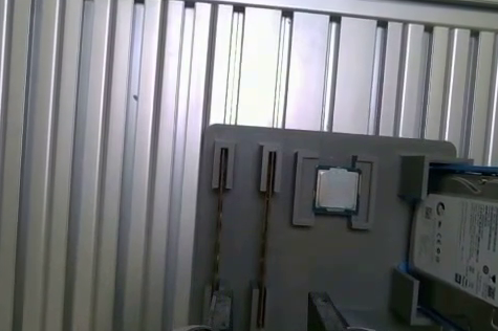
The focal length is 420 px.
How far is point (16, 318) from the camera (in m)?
0.33
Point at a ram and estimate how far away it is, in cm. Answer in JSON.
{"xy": [264, 236], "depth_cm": 32.7}
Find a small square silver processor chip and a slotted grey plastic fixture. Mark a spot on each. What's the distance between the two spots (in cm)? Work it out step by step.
Small square silver processor chip: pixel (334, 189), depth: about 32.2 cm
Slotted grey plastic fixture: pixel (241, 145), depth: about 32.7 cm
Difference in the image plane: about 8.0 cm
Depth difference = 32.7 - 32.2 = 0.5 cm
Straight-line distance = sqrt(difference in the image plane^2 + depth difference^2) = sqrt(8.0^2 + 0.5^2) = 8.0 cm
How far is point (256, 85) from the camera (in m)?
0.33
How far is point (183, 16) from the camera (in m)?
0.33
